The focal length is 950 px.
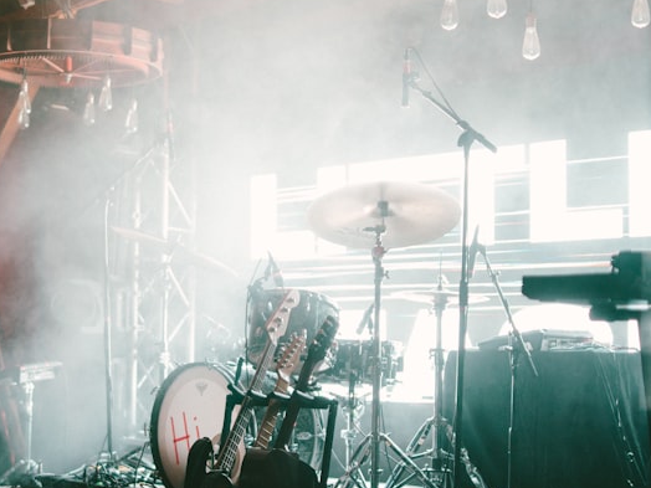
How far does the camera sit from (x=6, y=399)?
8122 mm

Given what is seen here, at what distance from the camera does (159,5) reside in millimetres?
8723

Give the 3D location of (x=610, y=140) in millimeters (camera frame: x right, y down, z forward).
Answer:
(2215, -796, 7722)

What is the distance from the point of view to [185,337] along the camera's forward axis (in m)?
8.68

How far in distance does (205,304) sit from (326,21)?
2859 mm

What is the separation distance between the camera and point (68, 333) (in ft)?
27.7

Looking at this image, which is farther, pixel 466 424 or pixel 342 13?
pixel 342 13

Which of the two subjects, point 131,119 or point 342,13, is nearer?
point 131,119

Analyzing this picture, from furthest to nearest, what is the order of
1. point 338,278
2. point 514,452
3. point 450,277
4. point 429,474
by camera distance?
1. point 338,278
2. point 450,277
3. point 429,474
4. point 514,452

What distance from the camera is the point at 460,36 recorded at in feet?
27.8

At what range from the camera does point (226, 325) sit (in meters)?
8.93

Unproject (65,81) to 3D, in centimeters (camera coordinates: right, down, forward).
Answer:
(-183, -114, 667)

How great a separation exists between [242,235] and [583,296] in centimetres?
819

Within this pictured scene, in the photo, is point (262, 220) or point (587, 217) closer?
point (587, 217)

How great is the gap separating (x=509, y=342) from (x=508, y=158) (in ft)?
10.8

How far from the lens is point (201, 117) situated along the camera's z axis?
9.18 m

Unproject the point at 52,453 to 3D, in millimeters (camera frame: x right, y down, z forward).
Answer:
(-2426, 1868, 8246)

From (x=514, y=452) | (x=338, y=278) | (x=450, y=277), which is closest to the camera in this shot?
(x=514, y=452)

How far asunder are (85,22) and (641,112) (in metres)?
4.36

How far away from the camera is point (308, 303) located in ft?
19.0

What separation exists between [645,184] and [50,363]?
4.84 meters

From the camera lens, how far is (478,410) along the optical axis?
5.74 metres

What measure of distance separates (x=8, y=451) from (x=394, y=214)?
15.3 ft
